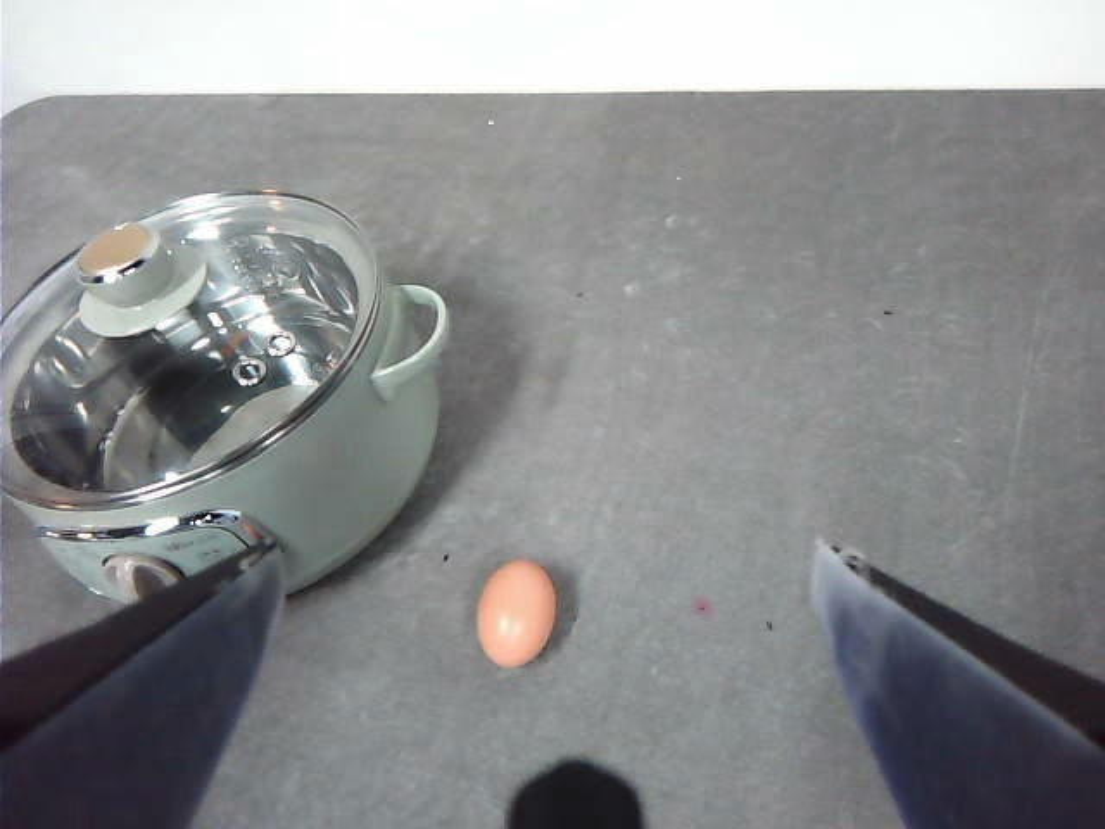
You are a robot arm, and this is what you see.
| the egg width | 42 mm |
